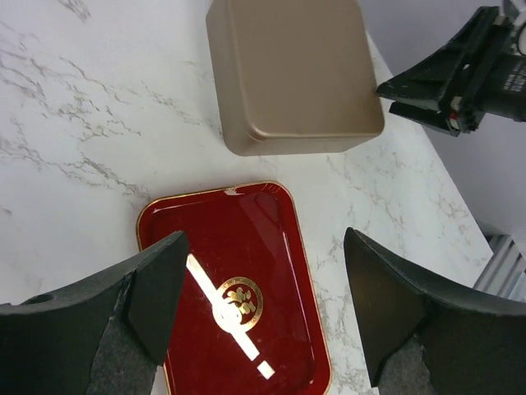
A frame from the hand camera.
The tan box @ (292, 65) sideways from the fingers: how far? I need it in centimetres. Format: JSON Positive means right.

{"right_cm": 3}

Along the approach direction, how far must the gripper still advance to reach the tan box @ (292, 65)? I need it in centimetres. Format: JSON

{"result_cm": 24}

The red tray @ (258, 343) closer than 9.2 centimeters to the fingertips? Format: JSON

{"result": false}

